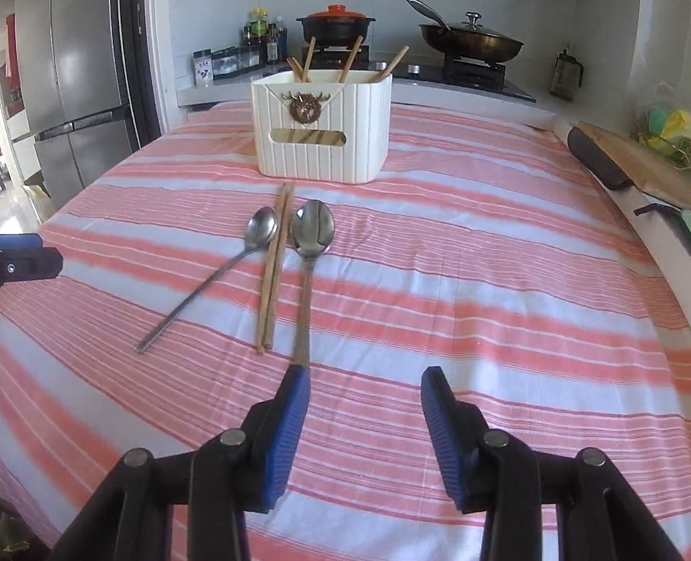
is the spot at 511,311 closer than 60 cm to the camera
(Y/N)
Y
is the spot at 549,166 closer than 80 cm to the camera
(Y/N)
Y
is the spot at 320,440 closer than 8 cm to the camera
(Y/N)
N
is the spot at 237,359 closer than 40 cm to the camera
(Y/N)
Y
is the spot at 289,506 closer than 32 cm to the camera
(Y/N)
Y
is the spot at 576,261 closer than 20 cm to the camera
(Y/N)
N
